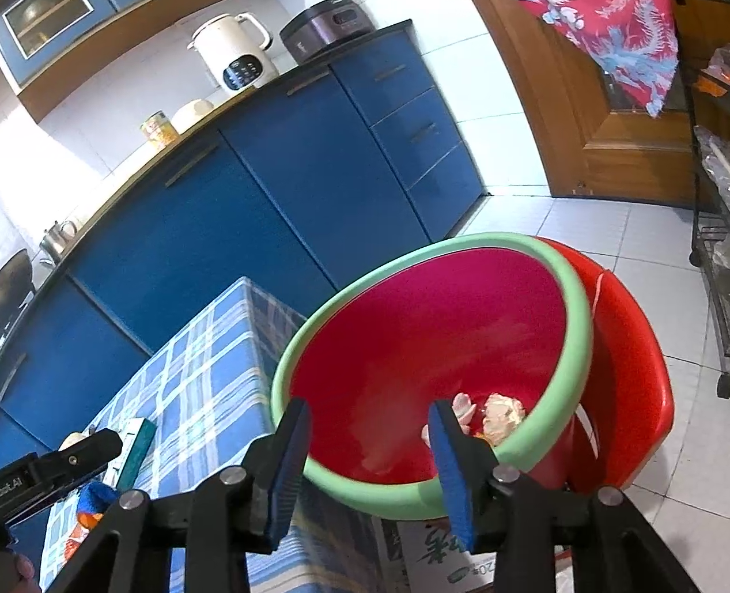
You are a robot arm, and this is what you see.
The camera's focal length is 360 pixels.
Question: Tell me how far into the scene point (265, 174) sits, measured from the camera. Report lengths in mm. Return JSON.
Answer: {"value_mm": 813}

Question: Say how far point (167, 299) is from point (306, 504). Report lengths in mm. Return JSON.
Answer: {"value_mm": 675}

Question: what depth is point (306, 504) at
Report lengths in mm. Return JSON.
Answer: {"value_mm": 194}

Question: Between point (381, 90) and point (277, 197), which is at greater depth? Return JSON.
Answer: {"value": "point (381, 90)"}

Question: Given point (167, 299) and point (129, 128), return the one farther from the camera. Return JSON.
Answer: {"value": "point (129, 128)"}

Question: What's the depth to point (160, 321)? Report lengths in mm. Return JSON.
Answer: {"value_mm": 709}

